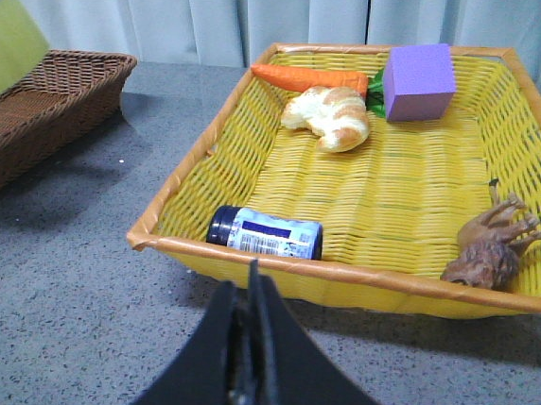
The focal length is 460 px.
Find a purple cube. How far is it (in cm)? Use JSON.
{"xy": [420, 87], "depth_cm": 48.2}
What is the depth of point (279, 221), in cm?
33.6
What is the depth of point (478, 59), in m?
0.534
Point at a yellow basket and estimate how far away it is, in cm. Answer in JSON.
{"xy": [392, 198], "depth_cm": 42.3}
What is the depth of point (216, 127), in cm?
45.3
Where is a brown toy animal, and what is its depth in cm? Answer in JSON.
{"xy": [487, 263], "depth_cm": 29.6}
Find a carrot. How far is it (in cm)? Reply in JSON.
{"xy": [289, 77], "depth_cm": 52.9}
